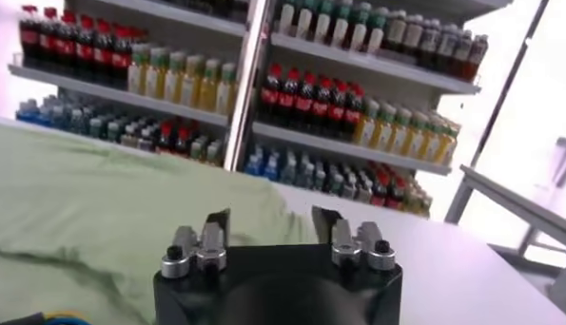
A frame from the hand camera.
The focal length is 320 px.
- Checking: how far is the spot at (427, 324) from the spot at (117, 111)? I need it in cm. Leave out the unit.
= 160.4
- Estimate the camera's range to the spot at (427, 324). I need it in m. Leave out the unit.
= 0.300
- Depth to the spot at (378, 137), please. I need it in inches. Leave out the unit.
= 52.7
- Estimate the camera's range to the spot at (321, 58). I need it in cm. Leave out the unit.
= 153.8
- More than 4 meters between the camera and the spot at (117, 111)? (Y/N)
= N.
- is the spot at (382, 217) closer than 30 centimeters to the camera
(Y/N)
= N.
